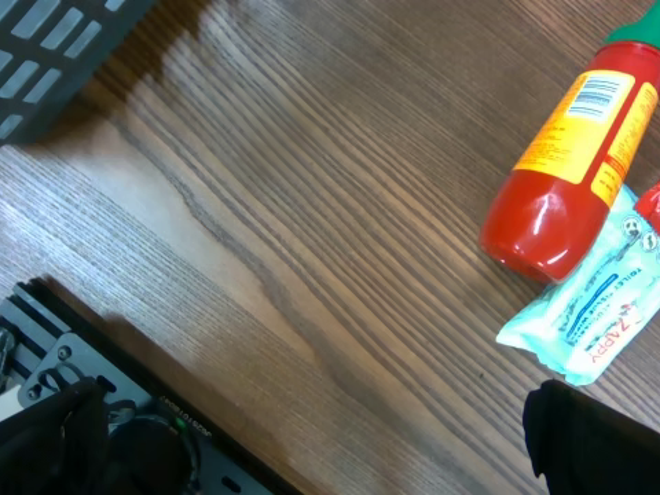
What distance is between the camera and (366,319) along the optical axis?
0.32m

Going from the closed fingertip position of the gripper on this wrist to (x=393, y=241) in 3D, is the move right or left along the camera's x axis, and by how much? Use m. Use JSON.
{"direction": "right", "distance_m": 0.047}

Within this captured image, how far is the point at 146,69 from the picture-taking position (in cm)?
30.5

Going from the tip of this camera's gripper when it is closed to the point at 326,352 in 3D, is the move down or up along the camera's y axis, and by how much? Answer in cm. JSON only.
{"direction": "down", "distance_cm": 4.2}

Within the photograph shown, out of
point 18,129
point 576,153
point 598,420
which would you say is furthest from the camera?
point 18,129

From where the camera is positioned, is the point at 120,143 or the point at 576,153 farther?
the point at 120,143

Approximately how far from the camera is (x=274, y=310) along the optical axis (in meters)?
0.32

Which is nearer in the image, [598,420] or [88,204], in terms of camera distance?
[598,420]

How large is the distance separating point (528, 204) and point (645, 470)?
20.6 centimetres

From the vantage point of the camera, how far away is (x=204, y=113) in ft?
1.01

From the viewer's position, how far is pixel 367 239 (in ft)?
1.02

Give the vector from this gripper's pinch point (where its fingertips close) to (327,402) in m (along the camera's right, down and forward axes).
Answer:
(0.001, 0.079, 0.230)

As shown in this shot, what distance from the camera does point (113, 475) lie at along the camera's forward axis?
8.81 inches

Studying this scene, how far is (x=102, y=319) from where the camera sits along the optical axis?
327 mm

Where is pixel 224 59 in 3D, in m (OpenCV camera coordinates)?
(-0.072, -0.128, 0.303)

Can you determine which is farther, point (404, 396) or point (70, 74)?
point (404, 396)

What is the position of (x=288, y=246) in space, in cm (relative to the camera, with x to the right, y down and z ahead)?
(-3.0, 0.0, 31.4)

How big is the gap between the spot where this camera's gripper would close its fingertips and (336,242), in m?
0.22

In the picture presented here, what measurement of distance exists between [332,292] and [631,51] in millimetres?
231

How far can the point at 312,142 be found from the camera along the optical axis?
1.004 ft

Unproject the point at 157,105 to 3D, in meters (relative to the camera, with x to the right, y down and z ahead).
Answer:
(-0.120, -0.099, 0.308)

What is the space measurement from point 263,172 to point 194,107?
65 millimetres

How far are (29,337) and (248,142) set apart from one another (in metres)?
0.21

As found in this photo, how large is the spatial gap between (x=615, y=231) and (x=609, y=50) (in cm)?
10.7

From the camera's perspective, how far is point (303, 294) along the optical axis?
0.32 metres

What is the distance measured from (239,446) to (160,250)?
0.516 ft

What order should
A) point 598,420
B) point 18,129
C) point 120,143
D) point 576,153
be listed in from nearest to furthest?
point 598,420, point 576,153, point 18,129, point 120,143
